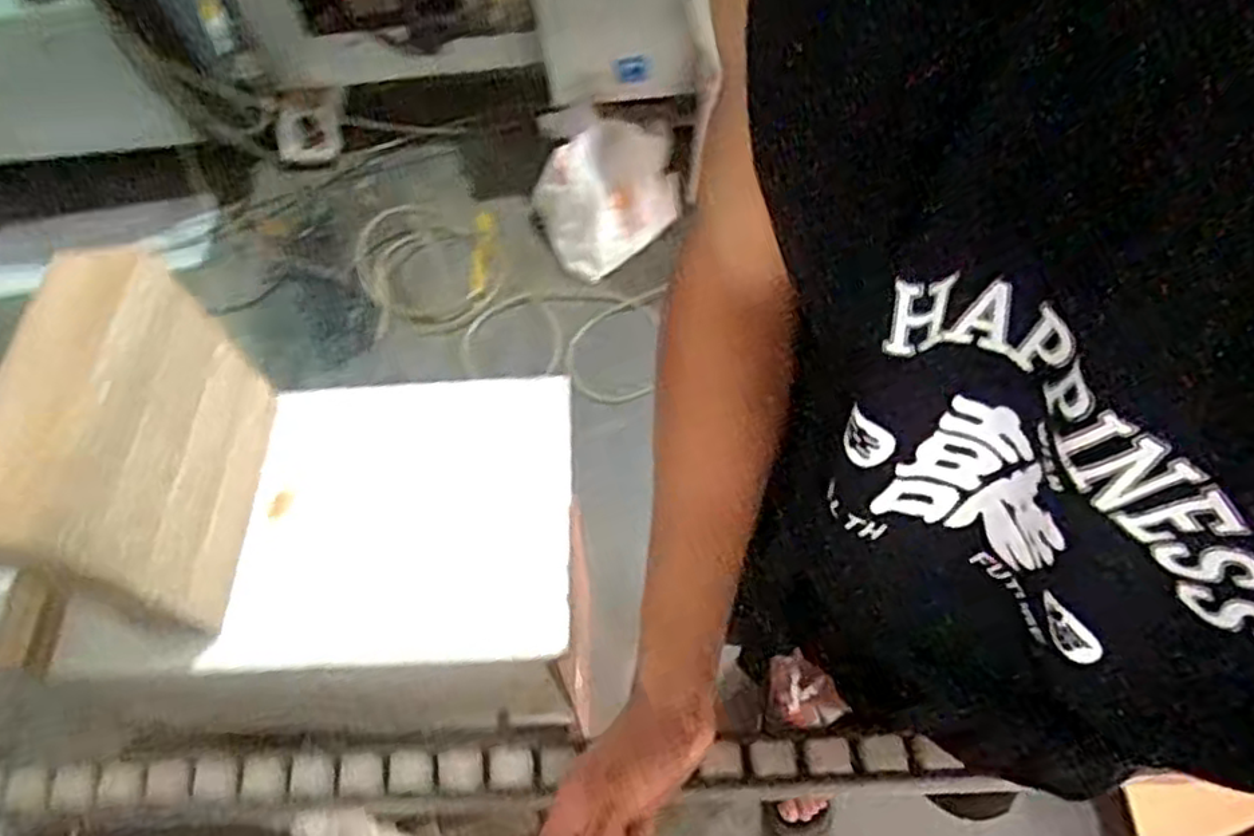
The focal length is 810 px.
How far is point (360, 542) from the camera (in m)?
0.93
